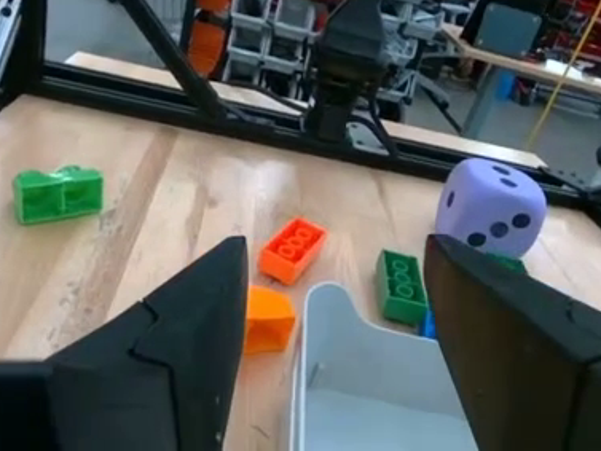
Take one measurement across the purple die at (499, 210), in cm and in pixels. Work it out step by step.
Physical span ≈ 9.6 cm
Edges: (445, 188), (541, 227)
Apparent span = √((541 - 445)² + (227 - 188)²) = 104 px
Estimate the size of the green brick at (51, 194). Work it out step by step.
Physical span ≈ 6.3 cm
Edges: (15, 199), (100, 189)
Apparent span = √((100 - 15)² + (199 - 189)²) = 86 px
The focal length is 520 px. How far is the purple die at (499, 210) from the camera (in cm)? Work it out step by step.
Depth = focal length × physical span / apparent span = 520 × 9.6 / 104 = 48.0 cm
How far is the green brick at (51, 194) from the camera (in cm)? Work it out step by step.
Depth = focal length × physical span / apparent span = 520 × 6.3 / 86 = 38.1 cm
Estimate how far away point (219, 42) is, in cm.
254.9
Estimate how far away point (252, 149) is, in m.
0.609
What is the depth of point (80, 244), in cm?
38.8
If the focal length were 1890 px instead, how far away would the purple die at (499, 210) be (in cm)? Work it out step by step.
Depth = focal length × physical span / apparent span = 1890 × 9.6 / 104 = 174.5 cm
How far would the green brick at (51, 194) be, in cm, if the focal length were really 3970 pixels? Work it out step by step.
Depth = focal length × physical span / apparent span = 3970 × 6.3 / 86 = 290.8 cm
